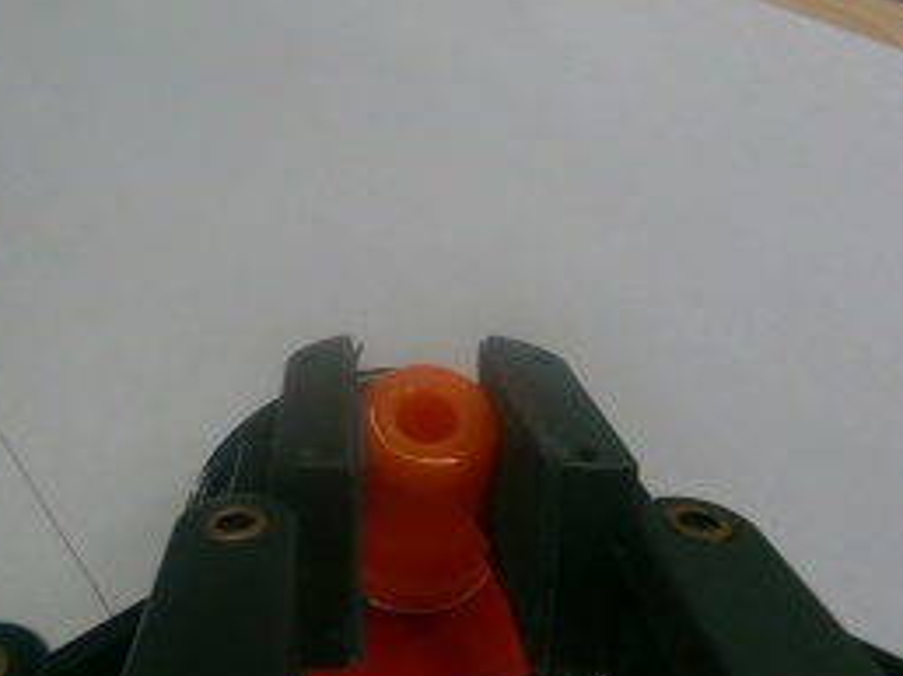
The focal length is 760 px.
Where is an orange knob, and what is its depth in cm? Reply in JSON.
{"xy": [428, 411], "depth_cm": 9.5}
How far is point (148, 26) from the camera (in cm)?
26.3
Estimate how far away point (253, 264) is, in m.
0.180
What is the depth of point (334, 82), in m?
0.238
